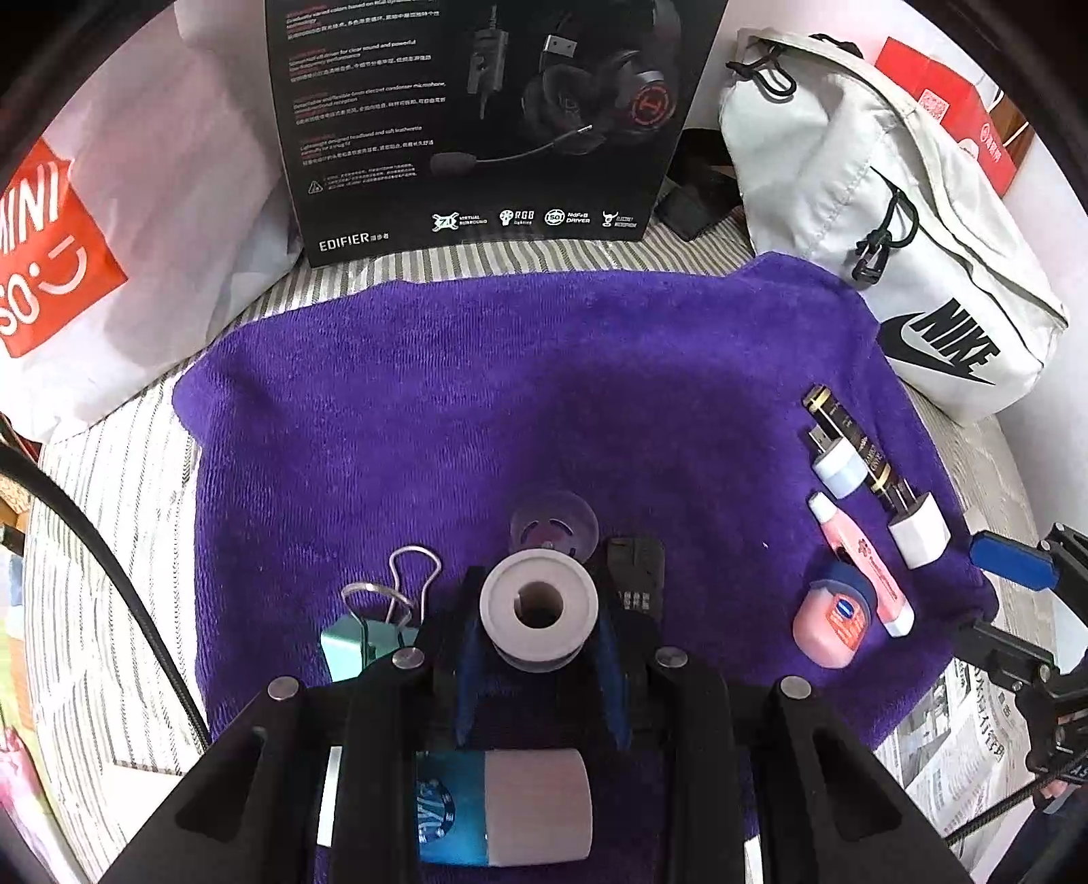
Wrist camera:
1. With the white tape roll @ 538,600 as reference, answer right or left: where is the pink tube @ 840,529 in the image?
Right.
2. Is a gripper opening of 0.6 inches wide enough to fit around the white tape roll? Answer yes or no.
No.
3. If the pink tube stays put, which way does the black headset box @ 428,121 go to reach it, right or left?
Right.
